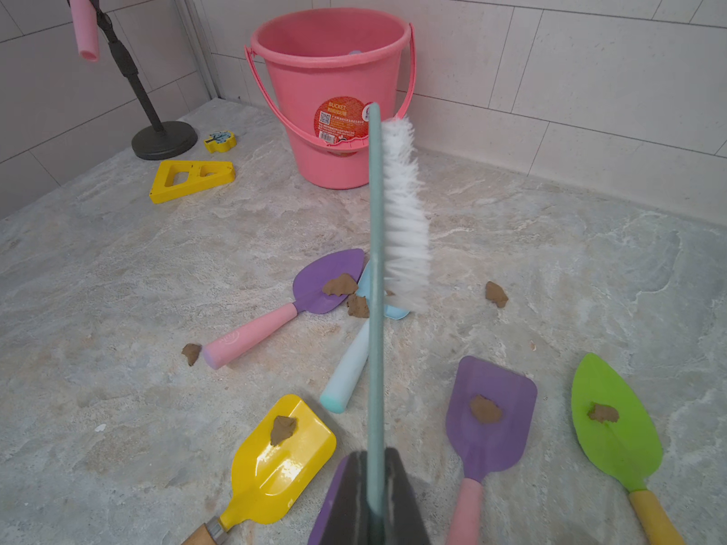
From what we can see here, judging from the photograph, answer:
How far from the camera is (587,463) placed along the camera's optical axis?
10.17 inches

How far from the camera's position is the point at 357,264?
0.395m

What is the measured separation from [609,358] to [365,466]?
357mm

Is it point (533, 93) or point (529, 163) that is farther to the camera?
point (529, 163)

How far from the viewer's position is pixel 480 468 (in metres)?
0.253

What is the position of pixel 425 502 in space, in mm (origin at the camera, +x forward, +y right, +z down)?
(246, 52, 180)

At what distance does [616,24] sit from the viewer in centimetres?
39.4

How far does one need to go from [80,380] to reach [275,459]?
23.9cm

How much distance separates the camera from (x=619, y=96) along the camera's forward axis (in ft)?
1.422

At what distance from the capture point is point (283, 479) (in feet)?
0.825

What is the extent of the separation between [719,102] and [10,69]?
101.0 centimetres

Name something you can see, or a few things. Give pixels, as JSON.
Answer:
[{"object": "brush", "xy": [403, 212]}]

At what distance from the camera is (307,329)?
0.354 meters

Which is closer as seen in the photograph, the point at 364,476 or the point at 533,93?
the point at 364,476

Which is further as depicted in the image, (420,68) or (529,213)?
(420,68)

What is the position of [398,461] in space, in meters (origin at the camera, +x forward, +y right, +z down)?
(0.083, 0.010, 0.050)

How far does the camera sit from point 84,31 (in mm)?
458

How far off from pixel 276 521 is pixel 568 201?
1.796 feet
